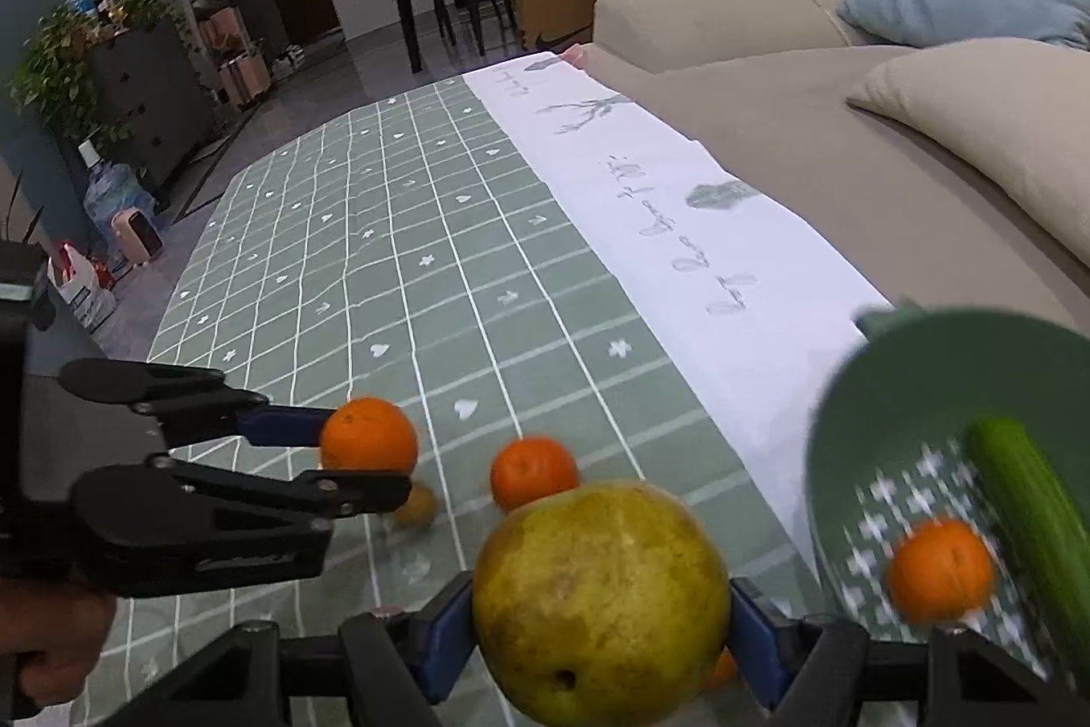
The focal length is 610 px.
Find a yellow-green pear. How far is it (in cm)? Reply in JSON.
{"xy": [603, 608], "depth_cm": 10.6}
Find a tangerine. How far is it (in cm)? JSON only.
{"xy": [940, 568], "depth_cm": 20.7}
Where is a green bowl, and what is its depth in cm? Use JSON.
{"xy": [895, 394], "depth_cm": 24.3}
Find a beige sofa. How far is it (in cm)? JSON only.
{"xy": [775, 33], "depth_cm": 74.4}
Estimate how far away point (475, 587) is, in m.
0.118
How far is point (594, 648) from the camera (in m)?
0.104
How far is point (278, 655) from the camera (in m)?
0.074
